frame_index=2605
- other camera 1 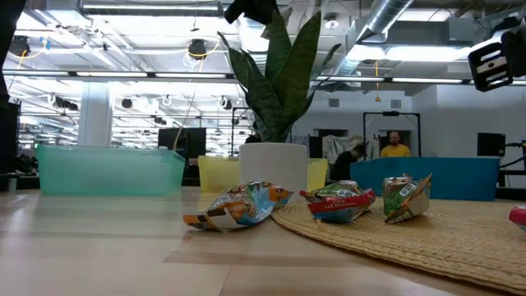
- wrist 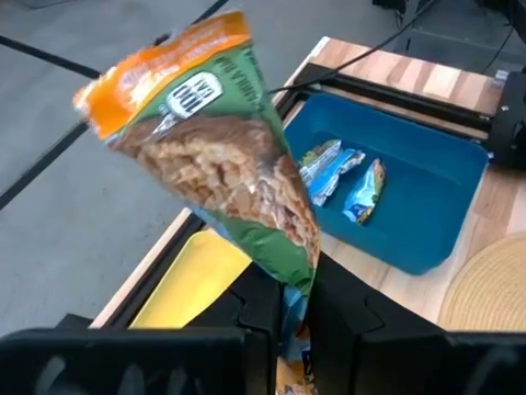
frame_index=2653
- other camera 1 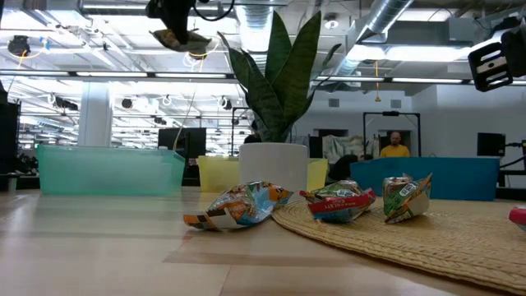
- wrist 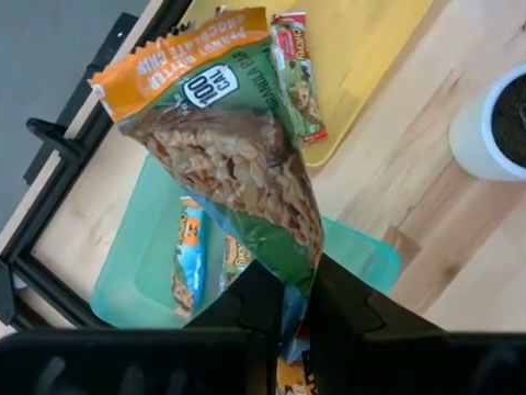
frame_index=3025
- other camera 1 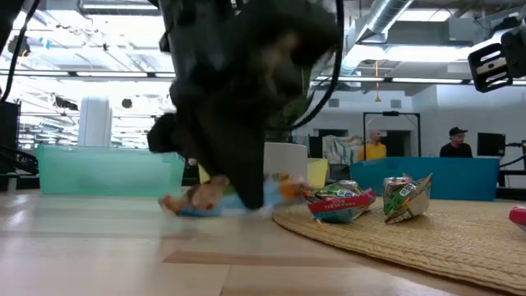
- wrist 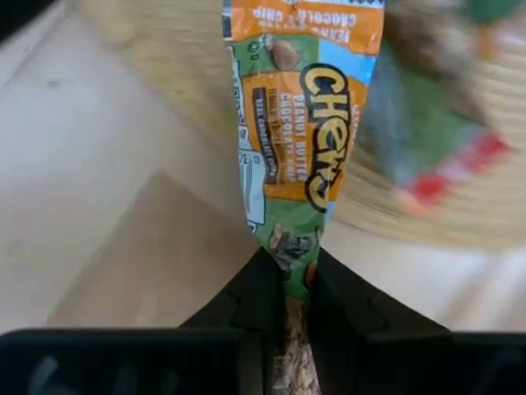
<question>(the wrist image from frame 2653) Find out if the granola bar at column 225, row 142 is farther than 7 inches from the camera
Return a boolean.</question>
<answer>False</answer>
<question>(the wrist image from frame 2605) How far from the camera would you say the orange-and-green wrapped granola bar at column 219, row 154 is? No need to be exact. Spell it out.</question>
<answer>Three inches.</answer>
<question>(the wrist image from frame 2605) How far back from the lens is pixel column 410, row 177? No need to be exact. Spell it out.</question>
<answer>Twenty inches.</answer>
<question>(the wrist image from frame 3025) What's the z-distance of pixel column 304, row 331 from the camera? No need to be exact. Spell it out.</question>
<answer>Three inches.</answer>
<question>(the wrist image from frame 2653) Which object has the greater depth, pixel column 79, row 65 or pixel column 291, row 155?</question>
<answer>Pixel column 79, row 65.</answer>
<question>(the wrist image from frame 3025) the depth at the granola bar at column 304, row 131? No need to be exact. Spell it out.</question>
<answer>Three inches.</answer>
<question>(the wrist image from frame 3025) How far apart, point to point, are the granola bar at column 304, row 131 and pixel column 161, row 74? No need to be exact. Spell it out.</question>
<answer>Two inches.</answer>
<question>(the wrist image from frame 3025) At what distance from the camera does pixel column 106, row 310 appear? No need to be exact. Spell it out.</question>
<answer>Four inches.</answer>
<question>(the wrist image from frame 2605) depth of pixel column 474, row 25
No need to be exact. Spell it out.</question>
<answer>Sixty-eight inches.</answer>
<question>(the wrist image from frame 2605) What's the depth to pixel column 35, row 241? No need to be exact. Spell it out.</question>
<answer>Fifty-eight inches.</answer>
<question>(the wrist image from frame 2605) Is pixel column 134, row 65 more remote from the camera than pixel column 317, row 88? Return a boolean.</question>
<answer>False</answer>
